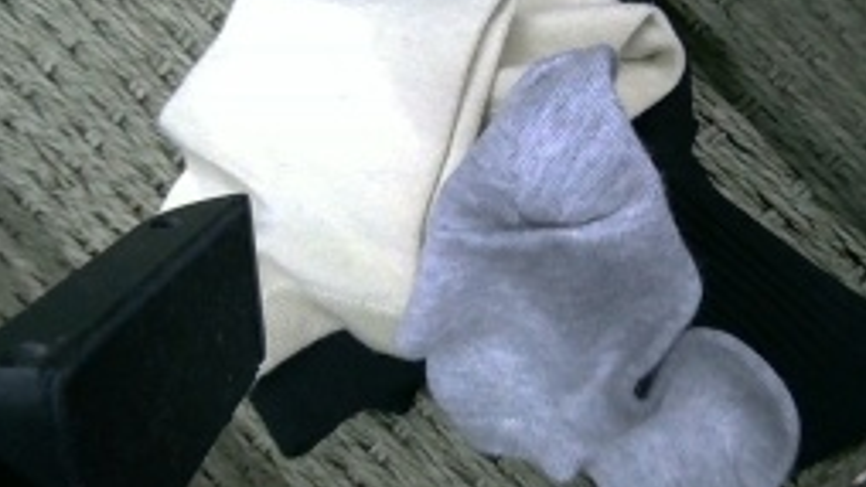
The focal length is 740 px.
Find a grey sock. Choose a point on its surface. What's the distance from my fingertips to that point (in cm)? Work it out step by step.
Where the fingertips would meet: at (595, 219), depth ≈ 11.2 cm
Grey sock: at (557, 291), depth ≈ 13.9 cm
Ahead = object depth - fingertip depth = 13.9 - 11.2 = 2.7 cm
Right of the fingertips ≈ -0.5 cm
Down from the fingertips ≈ 1.5 cm
Straight-line distance = sqrt(ahead^2 + right^2 + down^2) = sqrt(2.7^2 + (-0.5)^2 + 1.5^2) = 3.1 cm
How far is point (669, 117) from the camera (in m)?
0.181
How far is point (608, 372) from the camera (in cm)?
14.7
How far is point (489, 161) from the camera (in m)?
0.130
